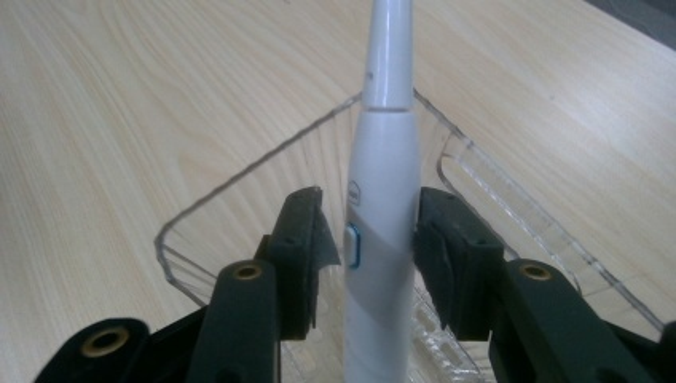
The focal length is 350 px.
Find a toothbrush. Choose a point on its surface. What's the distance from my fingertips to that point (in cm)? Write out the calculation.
Where the fingertips would meet: at (364, 211), depth ≈ 11.2 cm
Toothbrush: at (383, 185), depth ≈ 8.5 cm
Ahead = object depth - fingertip depth = 8.5 - 11.2 = -2.7 cm
Right of the fingertips ≈ 0.2 cm
Down from the fingertips ≈ -0.8 cm
Straight-line distance = √(ahead² + right² + down²) = √((-2.7)² + 0.2² + (-0.8)²) = 2.8 cm
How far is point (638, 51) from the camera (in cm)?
27.1
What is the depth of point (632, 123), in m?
0.241
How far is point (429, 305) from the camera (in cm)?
18.6
